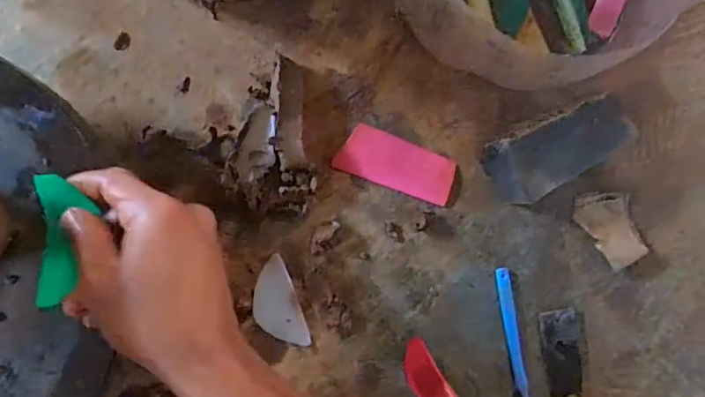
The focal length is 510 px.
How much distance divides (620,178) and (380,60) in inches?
10.08

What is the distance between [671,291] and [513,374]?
17.8 cm

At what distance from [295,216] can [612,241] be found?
0.973ft

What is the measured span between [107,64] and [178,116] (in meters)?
0.073

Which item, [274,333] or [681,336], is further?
[681,336]

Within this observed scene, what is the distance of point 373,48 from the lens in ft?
1.517

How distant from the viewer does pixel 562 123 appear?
43.4 cm

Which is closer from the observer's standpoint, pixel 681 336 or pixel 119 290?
pixel 119 290

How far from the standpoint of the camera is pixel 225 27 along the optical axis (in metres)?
0.451

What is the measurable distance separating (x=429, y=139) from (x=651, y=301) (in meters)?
0.266

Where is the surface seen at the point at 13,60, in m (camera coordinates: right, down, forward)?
(-0.283, -0.115, 0.429)

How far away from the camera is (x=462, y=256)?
18.73 inches

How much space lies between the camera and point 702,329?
50.7cm

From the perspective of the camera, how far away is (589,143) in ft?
1.440

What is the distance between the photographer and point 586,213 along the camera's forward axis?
48.2 cm

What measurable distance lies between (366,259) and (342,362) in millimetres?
93

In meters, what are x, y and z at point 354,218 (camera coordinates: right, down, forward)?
(0.002, 0.018, 0.462)

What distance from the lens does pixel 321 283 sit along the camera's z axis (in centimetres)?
45.6

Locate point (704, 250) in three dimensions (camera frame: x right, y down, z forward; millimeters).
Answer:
(350, 52, 511)

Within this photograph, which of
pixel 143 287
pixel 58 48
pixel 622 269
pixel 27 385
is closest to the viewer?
pixel 143 287

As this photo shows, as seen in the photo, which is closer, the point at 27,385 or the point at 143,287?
the point at 143,287

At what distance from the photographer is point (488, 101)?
47.1 cm

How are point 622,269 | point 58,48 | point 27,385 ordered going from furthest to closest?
point 622,269 > point 58,48 > point 27,385
